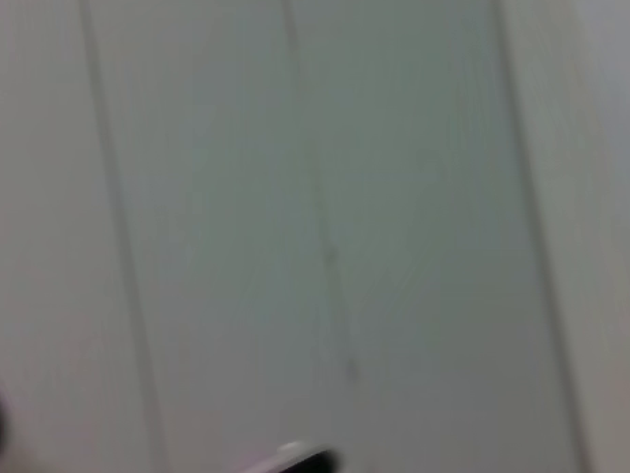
The spot at pixel (261, 117) closer than 2000 millimeters to the lens? Return a boolean.
True
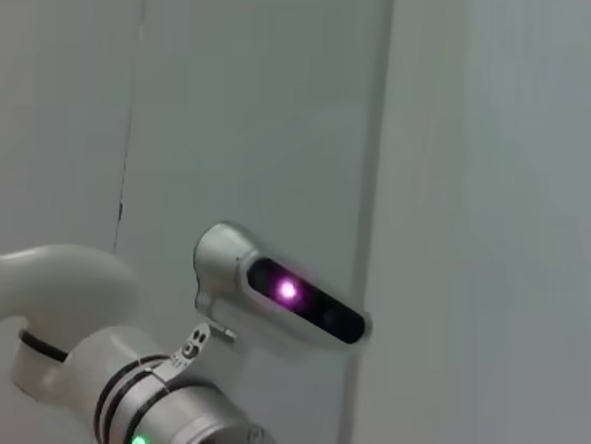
The spot at pixel (361, 254) closer than 2900 millimeters to the lens? Return a boolean.
True
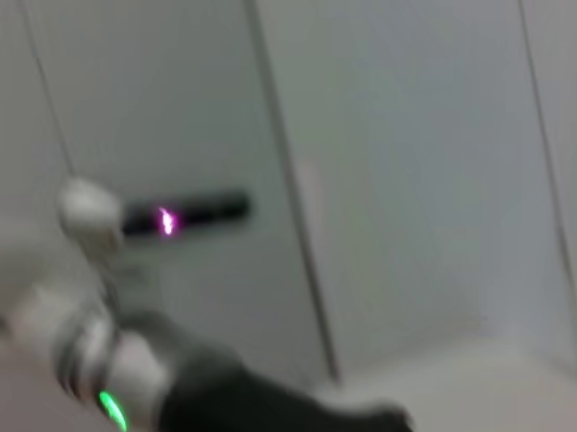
The spot at pixel (77, 11) closer than 1500 millimeters to the lens? Return a boolean.
True
